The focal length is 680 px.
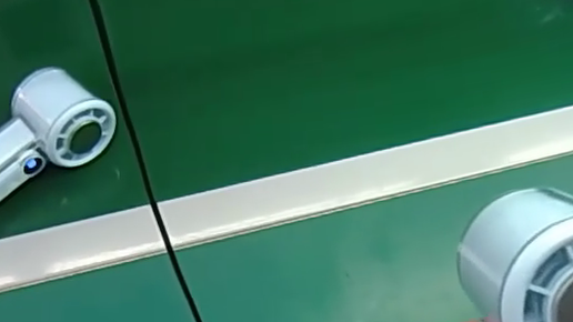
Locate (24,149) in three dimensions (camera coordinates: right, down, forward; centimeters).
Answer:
(-19.2, -0.9, 48.5)

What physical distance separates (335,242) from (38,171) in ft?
0.735

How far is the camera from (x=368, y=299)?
46.4cm

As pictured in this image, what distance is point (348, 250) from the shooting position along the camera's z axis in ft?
1.543

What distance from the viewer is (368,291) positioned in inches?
18.32

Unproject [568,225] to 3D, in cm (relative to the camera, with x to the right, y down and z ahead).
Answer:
(8.7, 2.0, 21.4)

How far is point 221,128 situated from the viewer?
3.063 ft

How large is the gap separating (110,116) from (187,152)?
17.01 inches

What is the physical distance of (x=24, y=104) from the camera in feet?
1.607

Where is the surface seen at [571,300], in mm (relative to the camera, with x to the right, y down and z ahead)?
(88, 43, 216)

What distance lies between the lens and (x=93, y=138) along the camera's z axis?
50.5cm

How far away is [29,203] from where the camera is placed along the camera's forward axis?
1.677 feet

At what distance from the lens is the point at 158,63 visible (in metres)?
0.890

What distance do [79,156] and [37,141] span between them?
3.3 centimetres

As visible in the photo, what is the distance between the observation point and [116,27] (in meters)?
0.858
